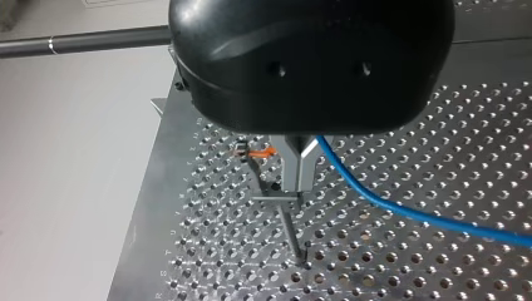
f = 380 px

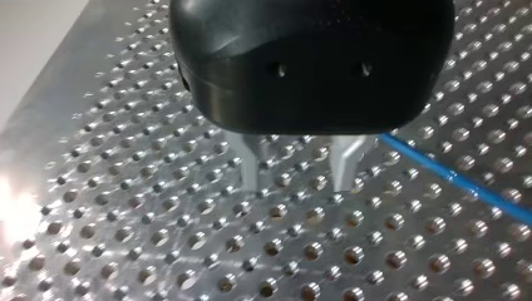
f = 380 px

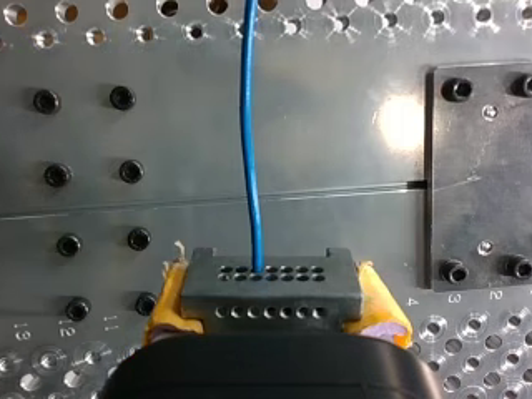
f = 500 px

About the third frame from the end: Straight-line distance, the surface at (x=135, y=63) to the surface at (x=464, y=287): 1.58 metres.
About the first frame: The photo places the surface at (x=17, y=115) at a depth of 1.57 metres.
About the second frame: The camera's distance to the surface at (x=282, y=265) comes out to 0.19 metres.
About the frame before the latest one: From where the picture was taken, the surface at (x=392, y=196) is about 0.21 metres away.
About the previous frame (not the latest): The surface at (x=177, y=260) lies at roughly 0.19 metres from the camera.
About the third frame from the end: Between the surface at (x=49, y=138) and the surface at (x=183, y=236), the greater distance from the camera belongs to the surface at (x=49, y=138).
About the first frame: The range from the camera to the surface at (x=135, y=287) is 0.35 metres.
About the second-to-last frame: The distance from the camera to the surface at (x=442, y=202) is 0.20 metres.
